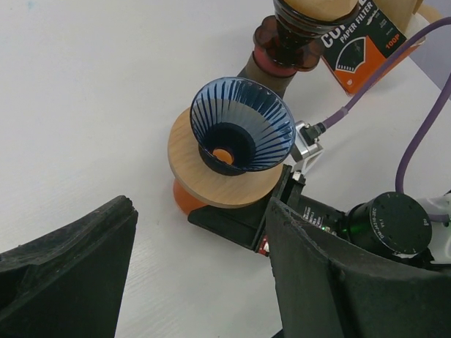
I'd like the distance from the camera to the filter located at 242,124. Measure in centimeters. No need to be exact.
30 centimeters.
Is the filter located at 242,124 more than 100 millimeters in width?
No.
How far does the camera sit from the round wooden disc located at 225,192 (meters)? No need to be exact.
0.30 meters.
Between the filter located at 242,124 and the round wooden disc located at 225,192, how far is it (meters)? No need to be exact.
0.07 meters.
